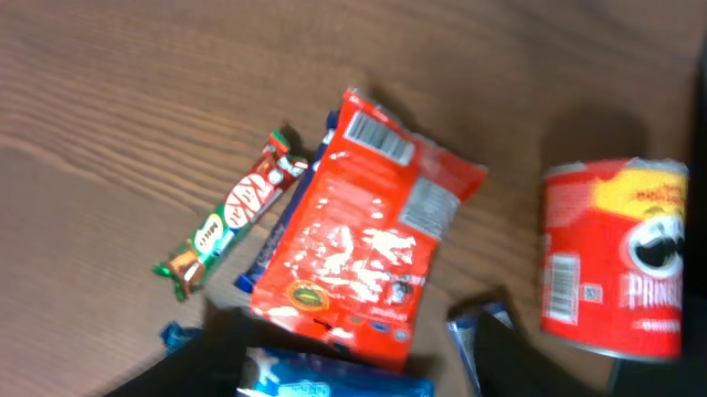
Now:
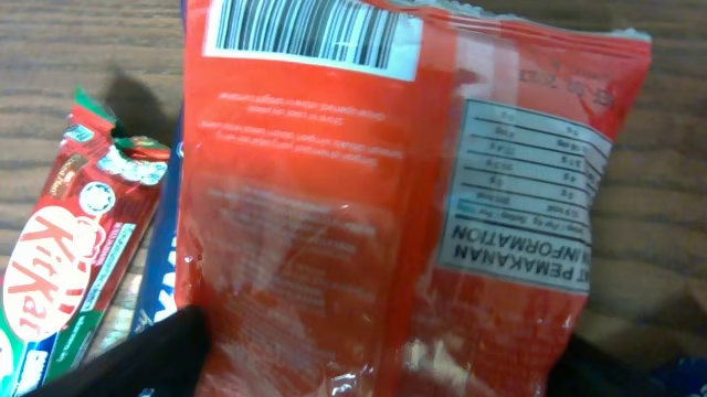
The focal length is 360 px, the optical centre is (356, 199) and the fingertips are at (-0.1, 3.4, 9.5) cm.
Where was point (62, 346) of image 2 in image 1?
[238, 233]
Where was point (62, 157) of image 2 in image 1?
[264, 157]
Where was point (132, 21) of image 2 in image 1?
[298, 104]
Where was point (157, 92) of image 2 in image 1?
[302, 137]
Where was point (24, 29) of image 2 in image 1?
[249, 93]
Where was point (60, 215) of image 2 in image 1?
[259, 179]
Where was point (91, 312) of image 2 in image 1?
[252, 223]
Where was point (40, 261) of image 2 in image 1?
[245, 196]
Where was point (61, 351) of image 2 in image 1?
[238, 235]
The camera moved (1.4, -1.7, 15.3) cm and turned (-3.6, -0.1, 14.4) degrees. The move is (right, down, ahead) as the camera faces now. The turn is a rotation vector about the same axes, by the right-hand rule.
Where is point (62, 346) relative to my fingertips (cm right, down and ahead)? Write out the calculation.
In image 1: (238, 233)
Lens distortion: small
With the camera's turn undone = (238, 233) rotated by (3.6, 0.1, -14.4) degrees = (249, 238)
Parallax in x = 249 - 62 = 187 px
Pixels from centre = 249 - 356 = -107 px
Depth = (focal length · move right - pixels from centre · move ahead) / parallax = (360 · 1.4 - (-107) · 15.3) / 187 = (504 - (-1637.1)) / 187 = 2141.1 / 187 = 11.4 cm
Right of the camera ≈ -9.4 cm
Down from the camera ≈ 4.8 cm
Offset = (right, down, depth) - fingertips = (-9.4, 4.8, 11.4) - (-0.1, 3.4, 9.5) = (-9.3, 1.4, 1.9) cm
Would the fingertips close on that exact spot? no
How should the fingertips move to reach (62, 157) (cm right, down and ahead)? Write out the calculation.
In image 1: (264, 157)
Lens distortion: small
With the camera's turn undone = (264, 157) rotated by (3.6, 0.1, -14.4) degrees = (254, 159)
Parallax in x = 254 - 62 = 192 px
Pixels from centre = 254 - 356 = -102 px
Depth = (focal length · move right - pixels from centre · move ahead) / parallax = (360 · 1.4 - (-102) · 15.3) / 192 = (504 - (-1560.6)) / 192 = 2064.6 / 192 = 10.8 cm
Right of the camera ≈ -9.0 cm
Down from the camera ≈ -1.3 cm
Offset = (right, down, depth) - fingertips = (-9.0, -1.3, 10.8) - (-0.1, 3.4, 9.5) = (-8.9, -4.7, 1.3) cm
Would the fingertips close on that exact spot? no
